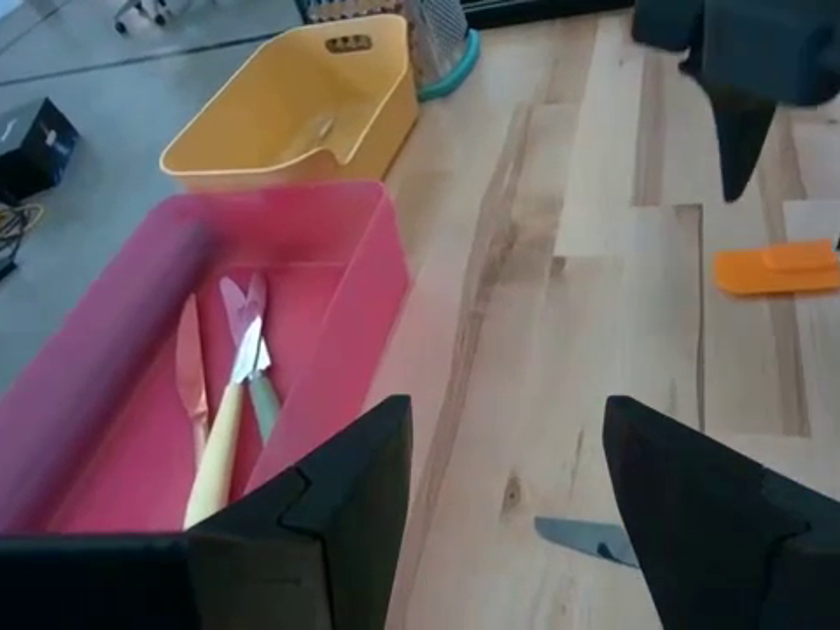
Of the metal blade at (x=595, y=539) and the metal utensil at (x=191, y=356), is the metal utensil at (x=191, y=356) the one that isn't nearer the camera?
yes
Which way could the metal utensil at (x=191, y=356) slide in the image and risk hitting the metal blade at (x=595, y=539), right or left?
right
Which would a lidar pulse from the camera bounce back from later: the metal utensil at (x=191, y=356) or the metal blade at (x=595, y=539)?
the metal utensil
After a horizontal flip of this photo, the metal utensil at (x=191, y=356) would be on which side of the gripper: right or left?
right
